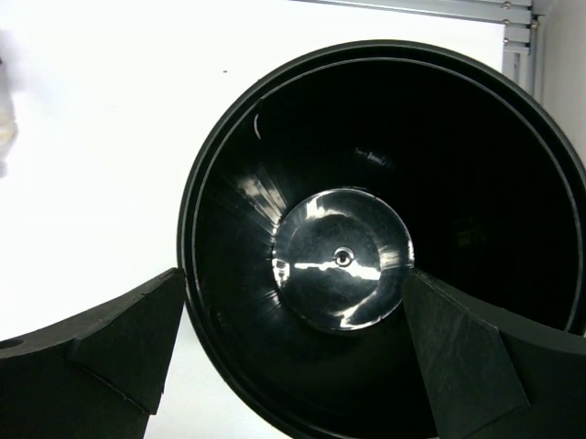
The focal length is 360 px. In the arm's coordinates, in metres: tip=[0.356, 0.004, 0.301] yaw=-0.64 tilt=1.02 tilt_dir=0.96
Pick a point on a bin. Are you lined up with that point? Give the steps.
Bin: at (385, 137)
Spot straight below the gripper: (306, 281)
Error right in the picture ≈ 0.071 m
Error up in the picture ≈ 0.122 m
Picture right, in the arm's axes = (cos(yaw), sin(yaw)) = (cos(-0.64), sin(-0.64)) = (0.802, -0.597)
Picture up, in the arm's axes = (-sin(yaw), cos(yaw)) = (0.597, 0.802)
Move = error right × picture right + error up × picture up = 0.071 × (0.802, -0.597) + 0.122 × (0.597, 0.802) = (0.130, 0.055) m
New position = tip + move = (0.356, 0.004) + (0.130, 0.055) = (0.486, 0.059) m
Distance to move = √(0.130² + 0.055²) = 0.141 m
Lined up (within 0.02 m)? 0.141 ≥ 0.02, so no
